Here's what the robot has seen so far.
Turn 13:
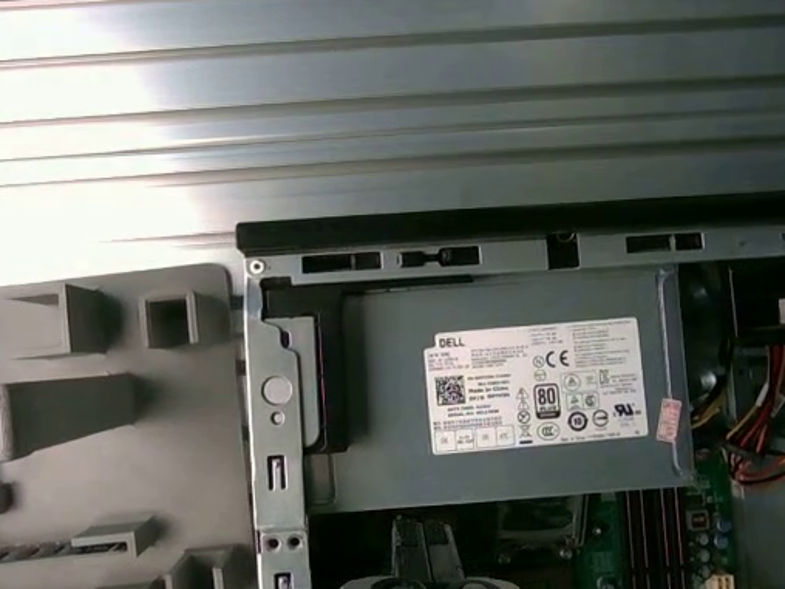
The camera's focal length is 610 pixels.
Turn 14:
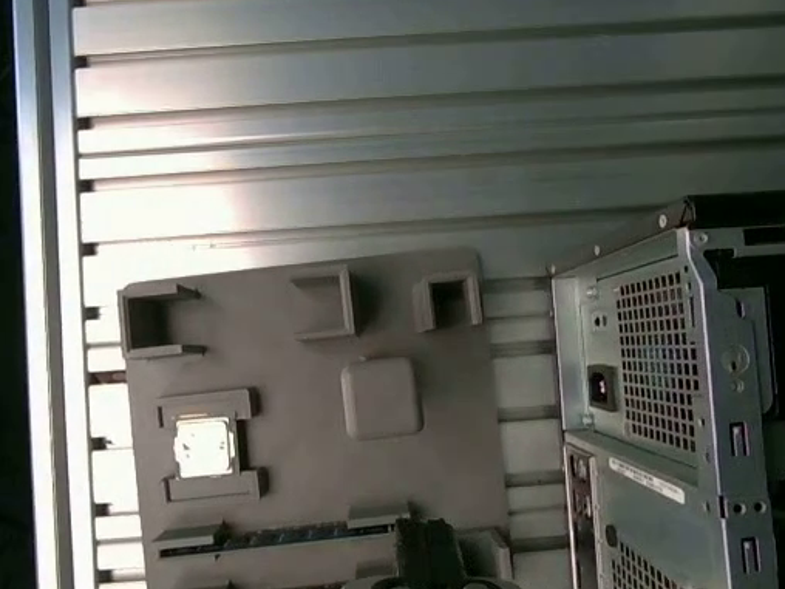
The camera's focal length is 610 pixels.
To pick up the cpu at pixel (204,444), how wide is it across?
about 3.6 centimetres
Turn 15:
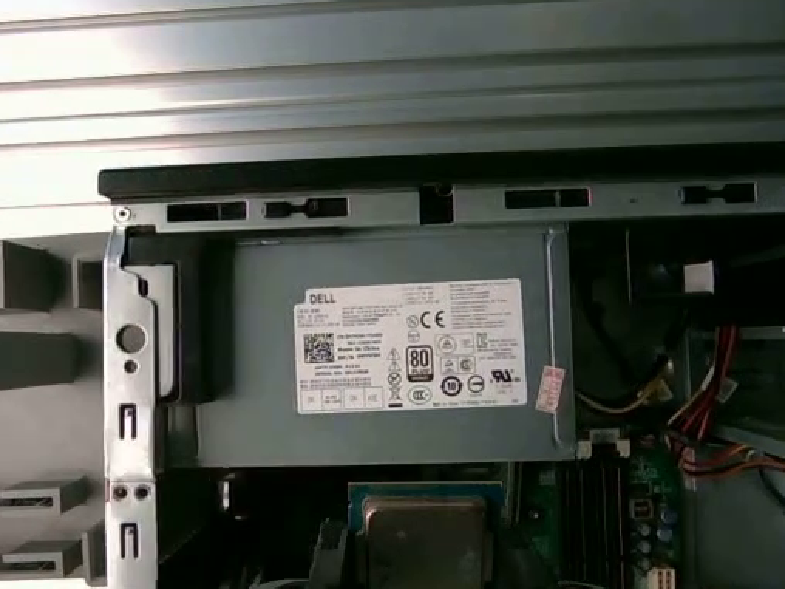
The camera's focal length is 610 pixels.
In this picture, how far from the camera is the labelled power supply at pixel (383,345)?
about 20.9 centimetres
